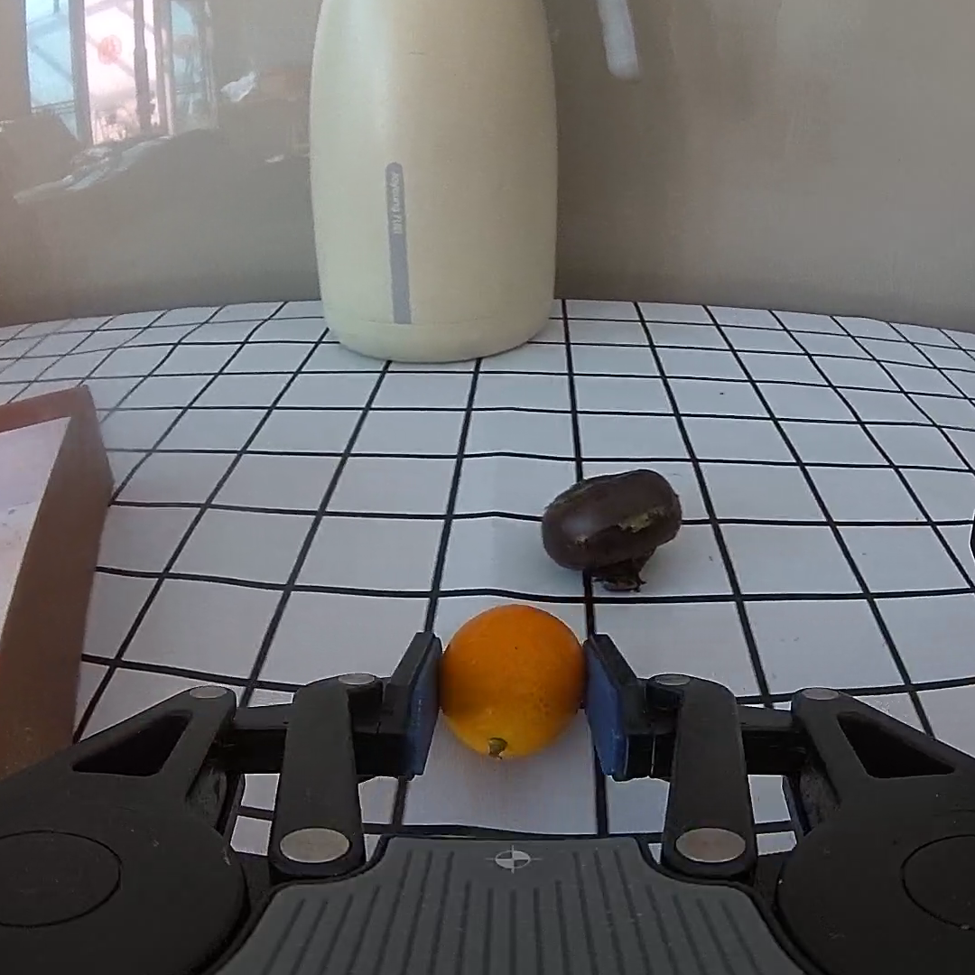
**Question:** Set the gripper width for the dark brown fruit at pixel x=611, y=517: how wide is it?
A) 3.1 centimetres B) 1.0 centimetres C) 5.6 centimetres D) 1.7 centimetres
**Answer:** A

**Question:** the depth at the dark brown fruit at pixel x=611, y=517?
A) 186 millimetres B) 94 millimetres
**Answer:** A

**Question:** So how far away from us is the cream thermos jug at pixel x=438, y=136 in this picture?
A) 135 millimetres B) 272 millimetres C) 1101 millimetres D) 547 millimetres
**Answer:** B

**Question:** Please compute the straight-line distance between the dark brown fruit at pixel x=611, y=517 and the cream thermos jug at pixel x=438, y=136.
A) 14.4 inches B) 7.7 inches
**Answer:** B

